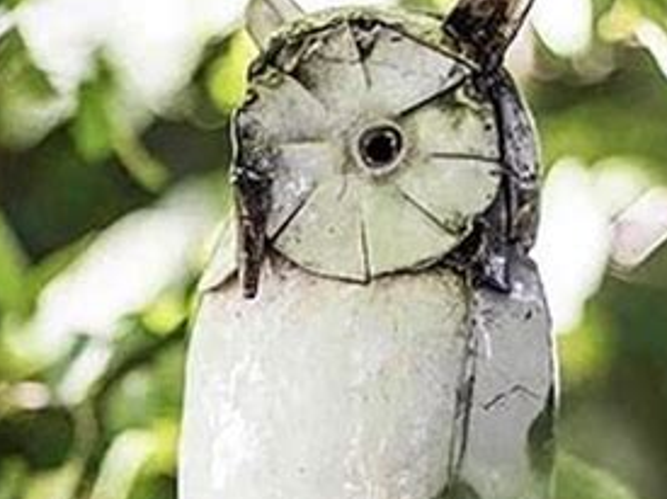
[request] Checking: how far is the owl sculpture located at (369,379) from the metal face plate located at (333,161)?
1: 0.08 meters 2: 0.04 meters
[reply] 1
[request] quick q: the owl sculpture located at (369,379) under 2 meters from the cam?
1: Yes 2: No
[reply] 1
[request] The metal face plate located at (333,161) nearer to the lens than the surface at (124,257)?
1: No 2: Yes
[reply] 2
